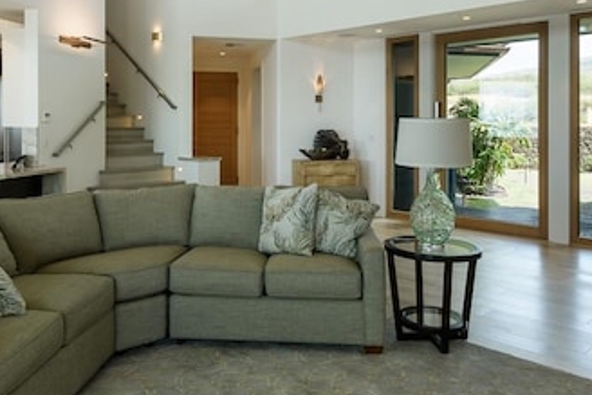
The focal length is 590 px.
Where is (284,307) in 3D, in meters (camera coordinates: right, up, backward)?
(-0.08, -0.66, -3.73)

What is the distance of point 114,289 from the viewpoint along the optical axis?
141 inches

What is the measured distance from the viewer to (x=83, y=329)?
3164mm

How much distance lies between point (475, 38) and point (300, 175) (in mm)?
2973

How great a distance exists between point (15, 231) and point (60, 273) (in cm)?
41

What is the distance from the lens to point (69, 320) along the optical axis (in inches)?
118

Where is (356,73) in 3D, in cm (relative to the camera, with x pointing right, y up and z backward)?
(91, 191, -886)

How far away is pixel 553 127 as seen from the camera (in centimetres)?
712

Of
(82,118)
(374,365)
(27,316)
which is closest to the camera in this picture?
(27,316)

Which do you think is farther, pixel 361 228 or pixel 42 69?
pixel 42 69

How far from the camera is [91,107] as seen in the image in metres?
7.18

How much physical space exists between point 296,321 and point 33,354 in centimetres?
161

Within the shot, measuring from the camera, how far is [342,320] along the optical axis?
12.2ft

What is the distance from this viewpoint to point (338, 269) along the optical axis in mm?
3728

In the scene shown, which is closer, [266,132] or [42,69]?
[42,69]

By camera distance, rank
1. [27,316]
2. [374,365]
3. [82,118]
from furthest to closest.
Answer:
[82,118]
[374,365]
[27,316]

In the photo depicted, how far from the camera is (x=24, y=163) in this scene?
6.47 metres

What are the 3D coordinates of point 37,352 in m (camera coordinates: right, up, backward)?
(-1.14, -0.67, -2.63)

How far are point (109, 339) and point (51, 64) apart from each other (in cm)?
422

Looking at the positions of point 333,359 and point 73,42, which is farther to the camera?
point 73,42

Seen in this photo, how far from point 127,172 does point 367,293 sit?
4917 mm

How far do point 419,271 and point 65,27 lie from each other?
5234 millimetres

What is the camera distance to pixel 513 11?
251 inches
